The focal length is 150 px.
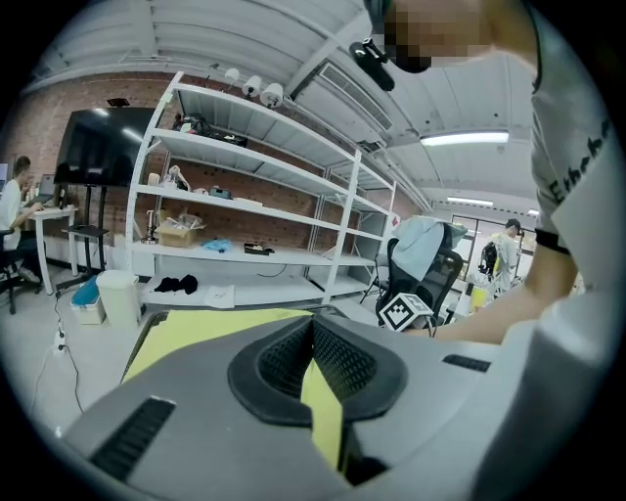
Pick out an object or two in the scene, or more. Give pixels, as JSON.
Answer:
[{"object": "cloth", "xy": [322, 404]}]

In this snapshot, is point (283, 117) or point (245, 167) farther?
point (245, 167)

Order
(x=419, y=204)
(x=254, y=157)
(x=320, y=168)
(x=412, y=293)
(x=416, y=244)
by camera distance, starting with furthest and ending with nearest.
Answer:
(x=419, y=204) → (x=320, y=168) → (x=254, y=157) → (x=412, y=293) → (x=416, y=244)

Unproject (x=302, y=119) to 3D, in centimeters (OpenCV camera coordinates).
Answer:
(-9.6, -178.9, 173.6)

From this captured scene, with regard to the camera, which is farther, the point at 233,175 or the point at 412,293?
the point at 233,175

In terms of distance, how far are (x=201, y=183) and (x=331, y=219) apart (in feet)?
6.10

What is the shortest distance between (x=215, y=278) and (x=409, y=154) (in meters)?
3.85

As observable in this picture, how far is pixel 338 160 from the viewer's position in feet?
5.66

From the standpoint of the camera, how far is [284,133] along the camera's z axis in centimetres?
130.0

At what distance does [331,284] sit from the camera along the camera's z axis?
5.815 feet

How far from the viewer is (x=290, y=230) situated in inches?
80.30

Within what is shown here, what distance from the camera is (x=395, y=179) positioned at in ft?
9.84

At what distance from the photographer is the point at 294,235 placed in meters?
2.10

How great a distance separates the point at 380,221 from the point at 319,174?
1282mm

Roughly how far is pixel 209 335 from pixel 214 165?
167.5 cm

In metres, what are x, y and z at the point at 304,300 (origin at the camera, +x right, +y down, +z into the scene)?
(-0.062, 0.725, 1.822)

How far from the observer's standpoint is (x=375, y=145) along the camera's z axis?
2113 millimetres

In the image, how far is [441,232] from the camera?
663mm
